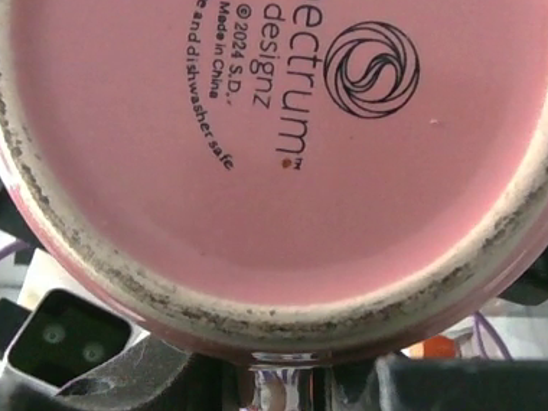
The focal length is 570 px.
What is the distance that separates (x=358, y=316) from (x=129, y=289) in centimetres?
2.9

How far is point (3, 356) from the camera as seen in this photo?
0.779 feet

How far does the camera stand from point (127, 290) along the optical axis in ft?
0.237

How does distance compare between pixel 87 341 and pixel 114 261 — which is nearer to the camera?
pixel 114 261

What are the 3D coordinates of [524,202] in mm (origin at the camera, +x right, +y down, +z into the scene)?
(31, 0, 68)

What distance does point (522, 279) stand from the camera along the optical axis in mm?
421

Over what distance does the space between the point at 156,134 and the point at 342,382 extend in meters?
0.042

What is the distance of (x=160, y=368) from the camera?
0.084 metres

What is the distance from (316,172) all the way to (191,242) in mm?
19

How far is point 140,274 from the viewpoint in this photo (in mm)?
73

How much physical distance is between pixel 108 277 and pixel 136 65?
0.089ft

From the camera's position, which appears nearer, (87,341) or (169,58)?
(169,58)

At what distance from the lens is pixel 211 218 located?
0.074 meters

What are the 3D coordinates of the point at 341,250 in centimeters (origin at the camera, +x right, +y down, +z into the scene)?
(0.9, 0.6, 7.3)

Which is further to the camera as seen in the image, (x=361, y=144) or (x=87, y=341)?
(x=87, y=341)

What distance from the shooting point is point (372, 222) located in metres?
0.073

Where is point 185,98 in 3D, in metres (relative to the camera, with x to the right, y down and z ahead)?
(-0.011, -0.014, 0.073)

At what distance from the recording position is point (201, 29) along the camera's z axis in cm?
7.3

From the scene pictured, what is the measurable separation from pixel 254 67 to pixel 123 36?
0.056 feet

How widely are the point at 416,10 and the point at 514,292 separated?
1.355 ft

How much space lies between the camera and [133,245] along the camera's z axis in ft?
0.242
